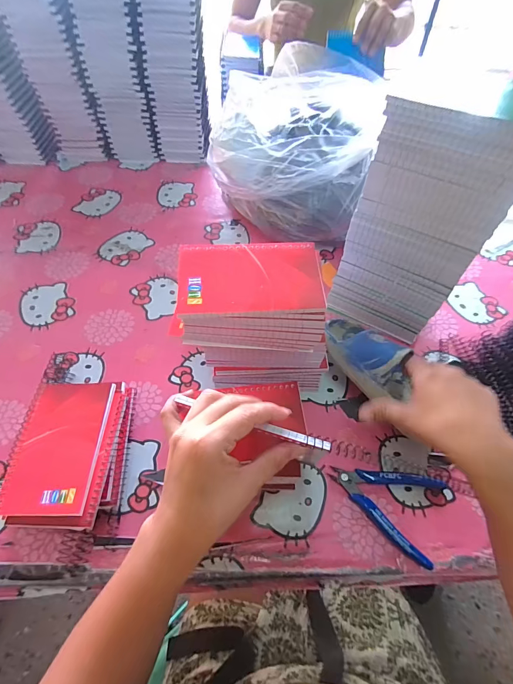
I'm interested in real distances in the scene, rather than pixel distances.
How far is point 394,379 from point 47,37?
0.733 m

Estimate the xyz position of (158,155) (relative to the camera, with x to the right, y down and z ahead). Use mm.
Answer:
(-200, -381, 728)

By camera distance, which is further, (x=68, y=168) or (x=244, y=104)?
(x=68, y=168)

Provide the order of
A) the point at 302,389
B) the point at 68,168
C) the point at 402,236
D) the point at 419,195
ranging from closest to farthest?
the point at 419,195, the point at 402,236, the point at 302,389, the point at 68,168

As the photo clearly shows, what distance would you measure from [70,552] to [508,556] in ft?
1.238

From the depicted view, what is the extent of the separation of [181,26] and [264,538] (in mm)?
740

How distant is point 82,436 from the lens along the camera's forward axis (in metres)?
0.357

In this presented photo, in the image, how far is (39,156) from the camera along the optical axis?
70.6 centimetres

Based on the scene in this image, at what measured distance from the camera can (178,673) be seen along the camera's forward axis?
426mm

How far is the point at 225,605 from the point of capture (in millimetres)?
459

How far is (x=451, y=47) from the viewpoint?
1.499 m

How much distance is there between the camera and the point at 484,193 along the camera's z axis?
1.028ft

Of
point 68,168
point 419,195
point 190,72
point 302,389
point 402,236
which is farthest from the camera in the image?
point 68,168

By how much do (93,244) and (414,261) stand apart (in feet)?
1.637

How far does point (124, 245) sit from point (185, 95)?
0.299 meters

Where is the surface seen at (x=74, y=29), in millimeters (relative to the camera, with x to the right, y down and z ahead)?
(-283, -488, 555)

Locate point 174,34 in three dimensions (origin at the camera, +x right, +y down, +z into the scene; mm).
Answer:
(-131, -493, 572)

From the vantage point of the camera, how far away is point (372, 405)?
370 millimetres

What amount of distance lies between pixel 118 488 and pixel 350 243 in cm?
37.5

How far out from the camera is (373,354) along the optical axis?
1.332ft

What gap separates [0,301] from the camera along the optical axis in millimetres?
528

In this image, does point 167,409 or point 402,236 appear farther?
point 402,236

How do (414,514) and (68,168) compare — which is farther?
(68,168)
